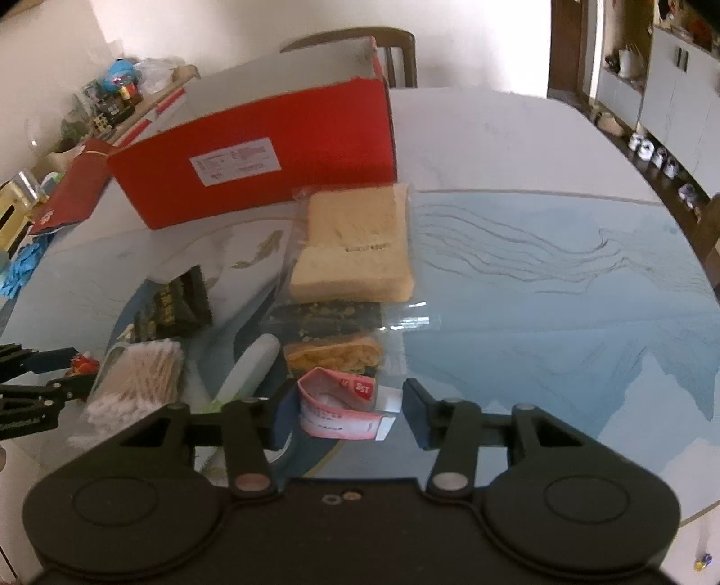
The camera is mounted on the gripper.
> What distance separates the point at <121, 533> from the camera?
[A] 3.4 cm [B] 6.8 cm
[A] 3.4 cm
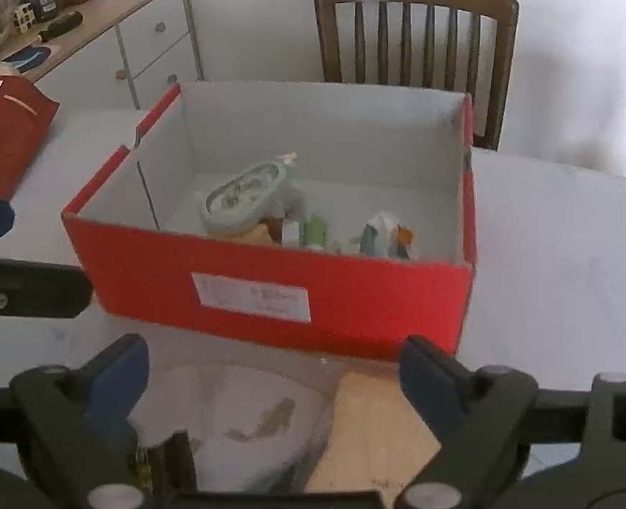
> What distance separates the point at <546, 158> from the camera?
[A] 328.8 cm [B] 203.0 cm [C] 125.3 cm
[C] 125.3 cm
